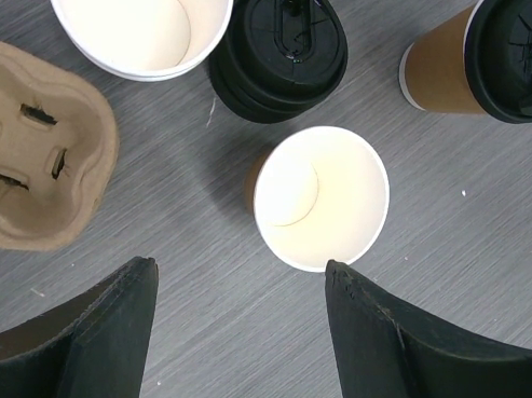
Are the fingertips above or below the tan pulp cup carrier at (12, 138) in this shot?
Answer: below
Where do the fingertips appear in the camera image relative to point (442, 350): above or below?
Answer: above
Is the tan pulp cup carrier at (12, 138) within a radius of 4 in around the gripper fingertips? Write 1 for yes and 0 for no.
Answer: 0
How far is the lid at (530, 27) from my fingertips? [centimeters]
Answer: 23.3 cm
